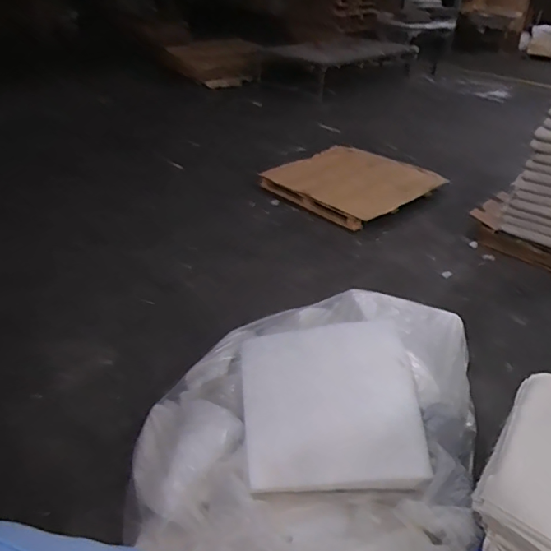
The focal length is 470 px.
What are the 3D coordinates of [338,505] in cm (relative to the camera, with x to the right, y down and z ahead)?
(17.4, 63.5, 129.5)

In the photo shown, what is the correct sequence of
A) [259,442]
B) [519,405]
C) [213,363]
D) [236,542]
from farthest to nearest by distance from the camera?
[213,363] > [259,442] > [519,405] > [236,542]

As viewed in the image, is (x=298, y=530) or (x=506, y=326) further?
(x=506, y=326)

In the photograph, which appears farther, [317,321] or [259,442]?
[317,321]

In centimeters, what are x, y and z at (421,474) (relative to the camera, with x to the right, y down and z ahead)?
(41.8, 56.9, 134.2)

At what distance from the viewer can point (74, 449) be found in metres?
1.92

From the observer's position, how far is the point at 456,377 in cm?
162.5

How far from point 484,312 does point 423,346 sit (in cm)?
104.0

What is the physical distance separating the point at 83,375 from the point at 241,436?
92.4 centimetres

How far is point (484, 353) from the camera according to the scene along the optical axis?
2.33 metres

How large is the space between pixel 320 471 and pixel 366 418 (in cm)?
21.6

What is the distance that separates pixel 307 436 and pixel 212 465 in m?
0.29

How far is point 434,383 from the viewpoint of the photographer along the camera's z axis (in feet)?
5.07

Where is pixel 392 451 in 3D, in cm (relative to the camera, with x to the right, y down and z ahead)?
(34.5, 51.6, 137.9)

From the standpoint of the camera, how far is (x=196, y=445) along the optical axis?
137.8 cm

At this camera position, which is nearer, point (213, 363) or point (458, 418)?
point (458, 418)

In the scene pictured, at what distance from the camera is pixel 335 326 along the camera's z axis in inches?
63.25

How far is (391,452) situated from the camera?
1377mm

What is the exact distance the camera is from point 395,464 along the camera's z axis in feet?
4.46

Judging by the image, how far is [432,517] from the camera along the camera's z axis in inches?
48.36

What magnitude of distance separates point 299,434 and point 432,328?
2.364 ft

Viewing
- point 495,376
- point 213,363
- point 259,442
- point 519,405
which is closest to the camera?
point 519,405

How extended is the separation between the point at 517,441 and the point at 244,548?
70.5 centimetres
